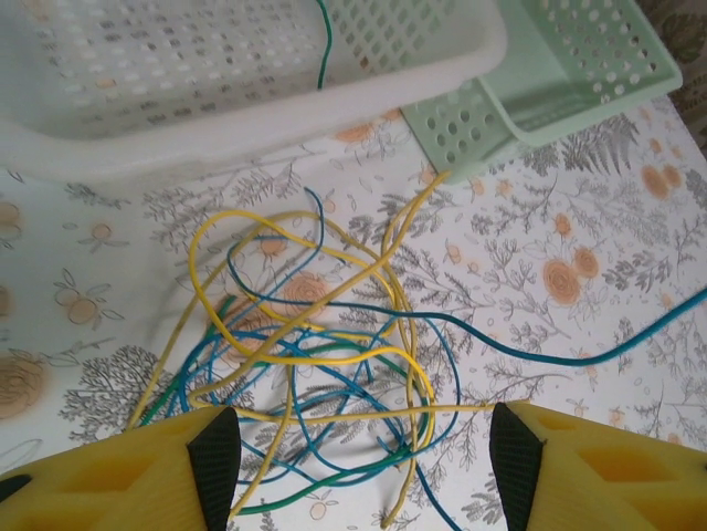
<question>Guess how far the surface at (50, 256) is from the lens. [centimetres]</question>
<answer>21.0</answer>
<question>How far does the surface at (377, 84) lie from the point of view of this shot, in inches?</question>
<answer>7.5</answer>
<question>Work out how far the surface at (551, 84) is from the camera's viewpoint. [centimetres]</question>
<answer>43.6</answer>
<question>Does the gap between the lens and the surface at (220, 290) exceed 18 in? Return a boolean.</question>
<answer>False</answer>
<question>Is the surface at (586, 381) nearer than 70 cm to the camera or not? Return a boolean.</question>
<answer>True</answer>
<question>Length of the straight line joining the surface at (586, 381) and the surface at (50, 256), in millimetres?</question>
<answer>362</answer>
